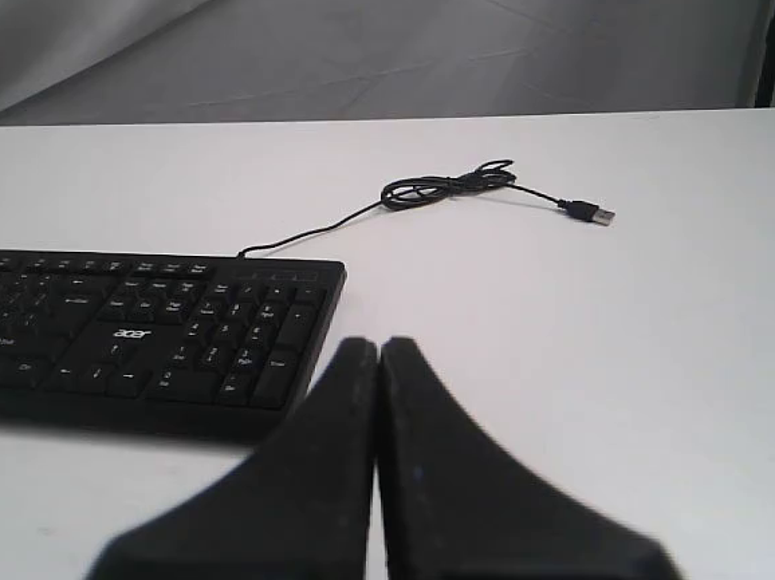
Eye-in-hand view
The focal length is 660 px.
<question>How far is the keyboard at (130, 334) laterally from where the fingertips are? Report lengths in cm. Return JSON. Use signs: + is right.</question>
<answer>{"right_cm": -14.2}</answer>
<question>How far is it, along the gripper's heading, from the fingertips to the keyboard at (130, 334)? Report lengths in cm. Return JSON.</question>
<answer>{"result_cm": 25.4}</answer>
